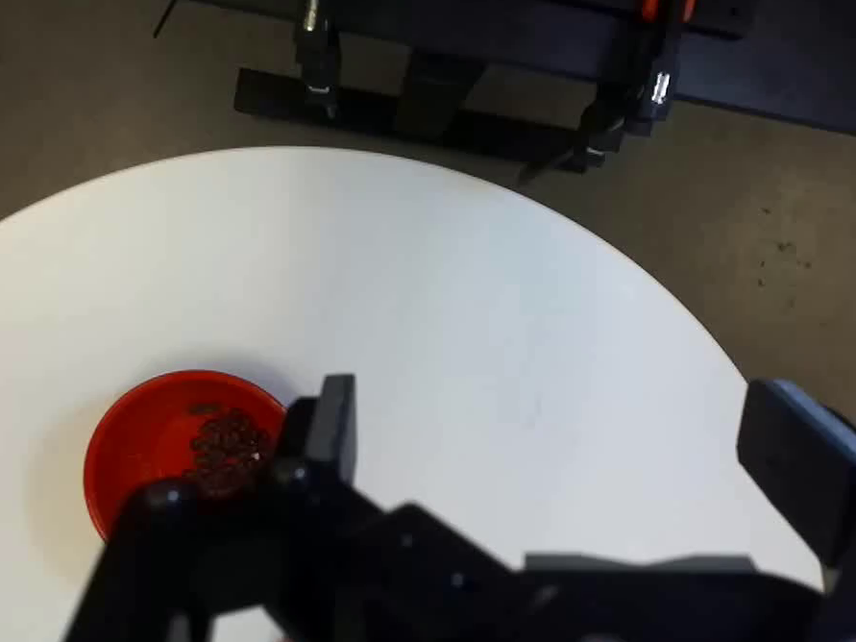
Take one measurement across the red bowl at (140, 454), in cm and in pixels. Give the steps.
Physical size ≈ 13.5 cm
Edge pixels: (83, 482), (260, 389)
Size in the image = √((260 - 83)² + (482 - 389)²) = 200 px
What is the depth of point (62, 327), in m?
0.55
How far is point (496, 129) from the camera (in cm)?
132.0
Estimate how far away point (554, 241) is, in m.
0.57
